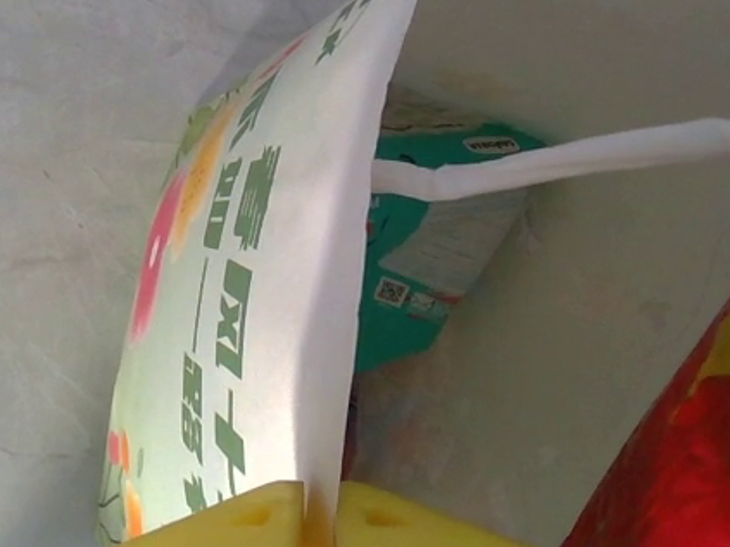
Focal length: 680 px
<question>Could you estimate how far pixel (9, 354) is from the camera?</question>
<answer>~290 mm</answer>
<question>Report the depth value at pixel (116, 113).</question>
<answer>~312 mm</answer>
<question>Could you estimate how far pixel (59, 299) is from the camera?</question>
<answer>~300 mm</answer>
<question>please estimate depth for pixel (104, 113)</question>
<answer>~309 mm</answer>
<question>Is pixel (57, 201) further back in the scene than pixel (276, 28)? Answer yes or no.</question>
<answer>no</answer>
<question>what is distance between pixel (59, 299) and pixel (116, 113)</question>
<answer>~92 mm</answer>
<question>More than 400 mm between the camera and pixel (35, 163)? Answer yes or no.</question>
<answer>no</answer>
